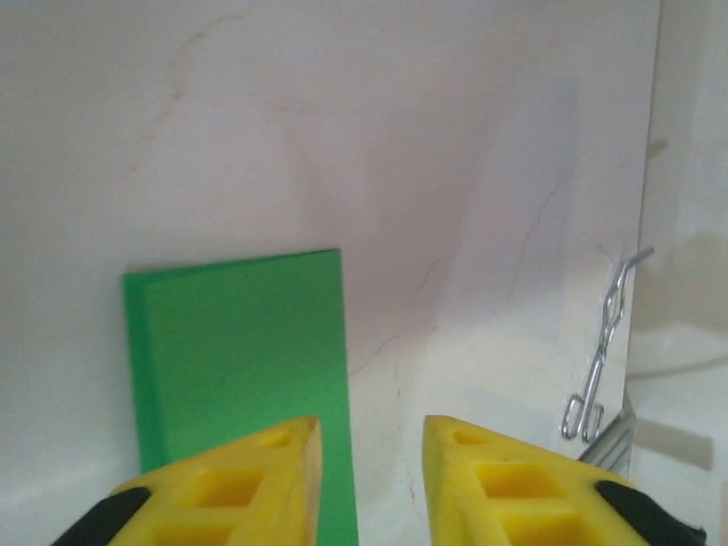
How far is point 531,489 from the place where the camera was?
0.071m

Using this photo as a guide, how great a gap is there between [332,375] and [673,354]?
1.946 ft

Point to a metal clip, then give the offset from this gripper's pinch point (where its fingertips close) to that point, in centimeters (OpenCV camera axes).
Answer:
(597,364), offset (25.6, 6.7, 39.8)

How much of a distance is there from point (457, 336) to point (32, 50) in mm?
253

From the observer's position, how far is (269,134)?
0.180m

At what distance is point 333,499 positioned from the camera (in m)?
0.232

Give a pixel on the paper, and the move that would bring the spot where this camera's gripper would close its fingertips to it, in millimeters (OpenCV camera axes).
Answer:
(232,352), offset (-55, -3, 88)

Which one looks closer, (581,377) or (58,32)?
(58,32)

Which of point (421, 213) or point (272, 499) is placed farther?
point (421, 213)

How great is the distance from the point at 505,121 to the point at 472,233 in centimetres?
8.2

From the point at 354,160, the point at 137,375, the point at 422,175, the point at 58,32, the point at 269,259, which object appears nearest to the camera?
the point at 58,32

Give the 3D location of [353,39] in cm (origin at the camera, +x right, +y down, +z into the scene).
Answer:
(-0.5, -10.6, 20.3)

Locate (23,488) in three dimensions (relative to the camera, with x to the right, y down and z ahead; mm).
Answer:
(-106, 67, 137)

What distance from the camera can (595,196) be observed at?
43.3 cm

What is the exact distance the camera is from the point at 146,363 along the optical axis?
6.15 inches

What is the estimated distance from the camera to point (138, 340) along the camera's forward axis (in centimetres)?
15.5

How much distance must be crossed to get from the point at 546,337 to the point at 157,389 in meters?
0.334

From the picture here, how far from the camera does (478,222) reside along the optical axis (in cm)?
29.4

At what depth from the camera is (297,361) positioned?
0.672 ft
